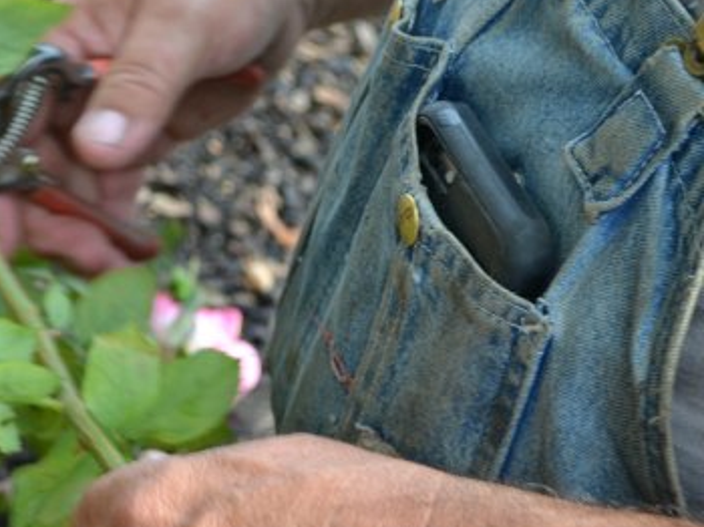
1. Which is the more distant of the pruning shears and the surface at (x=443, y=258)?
the pruning shears
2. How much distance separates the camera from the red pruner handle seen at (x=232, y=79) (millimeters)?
1362 mm
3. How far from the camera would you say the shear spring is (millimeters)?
1251 mm
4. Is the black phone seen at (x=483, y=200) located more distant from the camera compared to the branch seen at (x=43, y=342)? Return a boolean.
false
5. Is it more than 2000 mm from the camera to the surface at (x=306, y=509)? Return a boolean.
false
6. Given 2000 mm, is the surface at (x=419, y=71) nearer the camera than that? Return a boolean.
true
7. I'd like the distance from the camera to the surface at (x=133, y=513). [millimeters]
1008 mm
